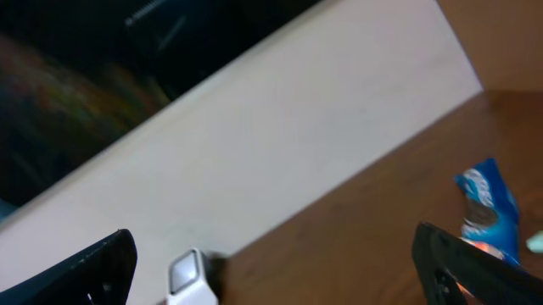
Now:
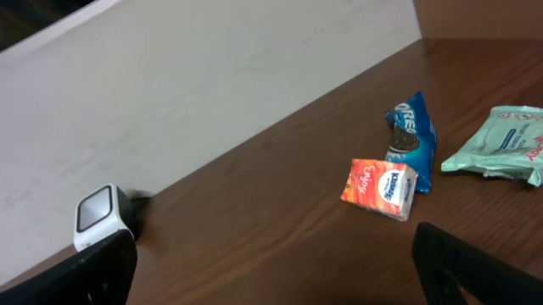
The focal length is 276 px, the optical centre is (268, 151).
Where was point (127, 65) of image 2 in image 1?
[209, 144]
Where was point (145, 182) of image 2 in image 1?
[221, 243]
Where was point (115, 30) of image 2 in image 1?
[200, 117]
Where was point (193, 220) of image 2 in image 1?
[270, 286]
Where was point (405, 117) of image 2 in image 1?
[479, 188]
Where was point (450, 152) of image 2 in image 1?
[537, 226]
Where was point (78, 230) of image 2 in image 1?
[171, 293]
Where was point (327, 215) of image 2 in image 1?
[408, 290]
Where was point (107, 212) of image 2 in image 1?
[194, 275]
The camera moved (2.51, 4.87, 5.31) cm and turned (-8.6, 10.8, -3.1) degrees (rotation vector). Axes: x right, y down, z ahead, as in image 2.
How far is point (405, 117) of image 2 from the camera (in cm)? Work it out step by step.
Match in image 1: (479, 188)
Lens distortion: small
With the camera's turn undone = (479, 188) rotated by (8.6, -10.8, 3.1) degrees = (404, 153)
Shift in y = 153 − 117 = 36 px
Pixels from centre = 153 − 151 = 2 px
Depth = (focal length × move down − pixels from centre × move ahead) ÷ shift = (276 × 4.87 − 2 × 5.31) ÷ 36 = (1344.12 − 10.62) ÷ 36 = 1333.5 ÷ 36 = 37.0 cm
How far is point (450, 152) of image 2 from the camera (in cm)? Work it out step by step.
Match in image 1: (537, 226)
Lens distortion: small
With the camera's turn undone = (537, 226) rotated by (8.6, -10.8, 3.1) degrees = (442, 186)
Shift in y = 186 − 152 = 34 px
Pixels from centre = 186 − 151 = 35 px
Depth = (focal length × move down − pixels from centre × move ahead) ÷ shift = (276 × 4.87 − 35 × 5.31) ÷ 34 = (1344.12 − 185.85) ÷ 34 = 1158.27 ÷ 34 = 34.1 cm
